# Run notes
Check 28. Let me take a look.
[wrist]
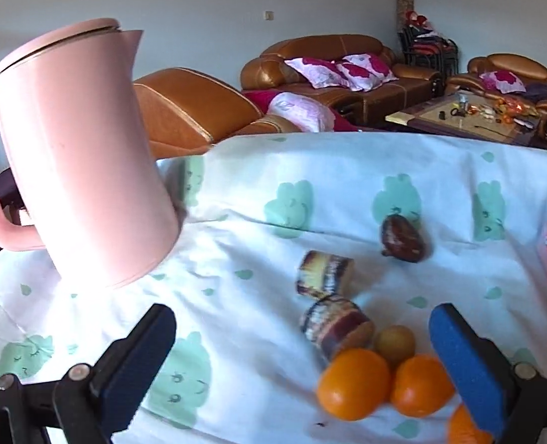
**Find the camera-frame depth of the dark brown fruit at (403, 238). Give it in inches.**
8.5 inches

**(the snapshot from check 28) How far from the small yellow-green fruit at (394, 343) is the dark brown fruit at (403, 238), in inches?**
3.6 inches

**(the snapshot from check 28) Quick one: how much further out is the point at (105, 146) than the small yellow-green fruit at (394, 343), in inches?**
2.2 inches

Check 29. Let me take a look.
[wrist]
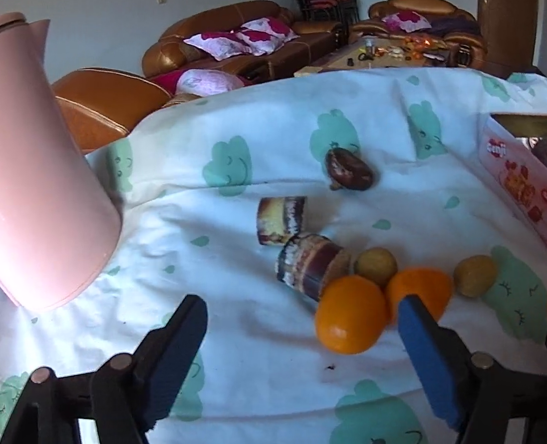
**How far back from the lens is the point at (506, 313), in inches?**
5.3 inches

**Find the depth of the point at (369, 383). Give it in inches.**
5.1 inches

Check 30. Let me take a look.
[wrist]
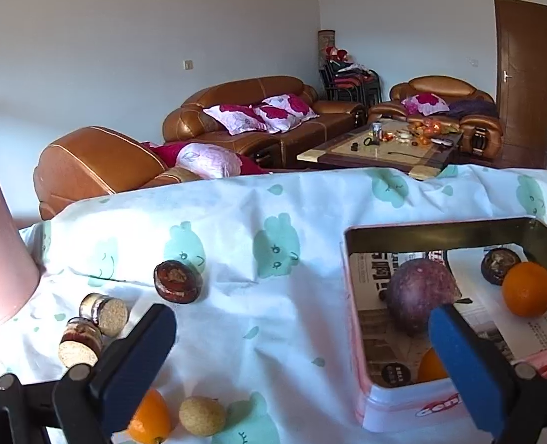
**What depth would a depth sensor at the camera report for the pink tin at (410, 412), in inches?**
4.7 inches

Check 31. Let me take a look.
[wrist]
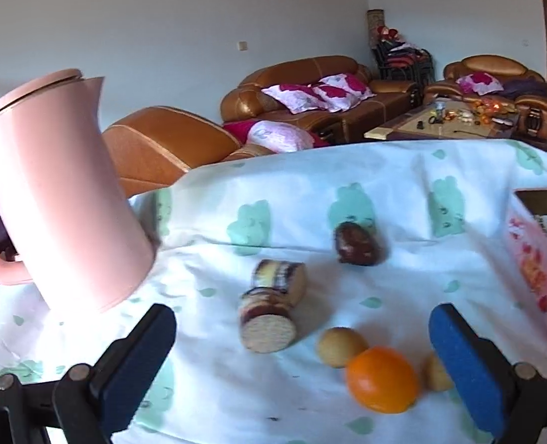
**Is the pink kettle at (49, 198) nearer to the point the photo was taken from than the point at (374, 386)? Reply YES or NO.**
NO

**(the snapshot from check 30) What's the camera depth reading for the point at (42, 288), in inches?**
10.8 inches

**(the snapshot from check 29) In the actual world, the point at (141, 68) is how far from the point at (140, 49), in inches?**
6.4 inches

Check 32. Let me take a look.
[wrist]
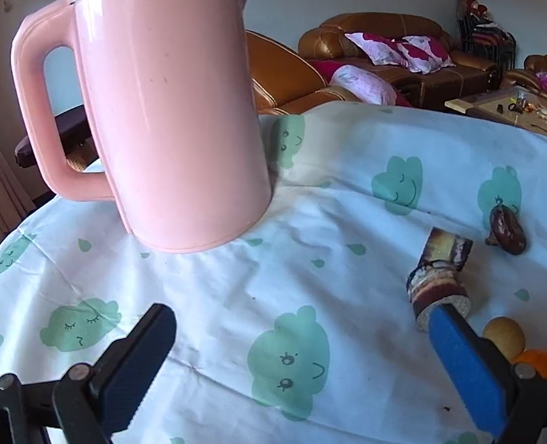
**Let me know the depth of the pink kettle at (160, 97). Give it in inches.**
6.7 inches

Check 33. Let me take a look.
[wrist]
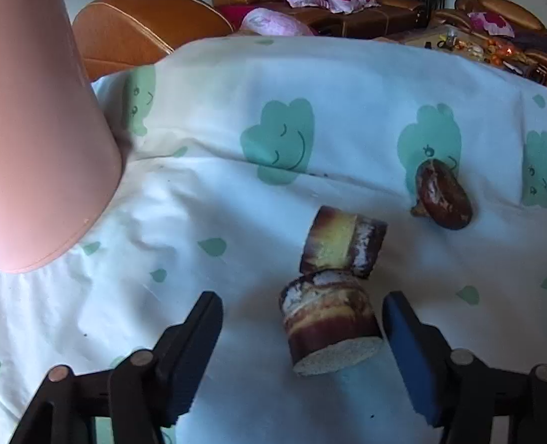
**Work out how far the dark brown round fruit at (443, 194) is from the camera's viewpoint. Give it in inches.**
5.5 inches

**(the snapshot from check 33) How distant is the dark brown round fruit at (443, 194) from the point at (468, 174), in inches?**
2.1 inches

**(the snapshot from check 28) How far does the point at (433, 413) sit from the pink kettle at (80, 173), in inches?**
10.8 inches

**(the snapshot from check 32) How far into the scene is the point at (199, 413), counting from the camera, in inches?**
5.3 inches

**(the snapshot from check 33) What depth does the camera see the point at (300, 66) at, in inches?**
6.9 inches

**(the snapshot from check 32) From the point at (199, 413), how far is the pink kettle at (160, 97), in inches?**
7.1 inches

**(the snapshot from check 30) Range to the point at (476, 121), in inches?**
100.5 inches

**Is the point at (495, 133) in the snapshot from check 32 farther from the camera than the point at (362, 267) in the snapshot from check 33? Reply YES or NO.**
YES

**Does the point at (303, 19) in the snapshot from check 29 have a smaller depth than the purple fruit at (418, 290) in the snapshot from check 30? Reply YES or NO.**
NO

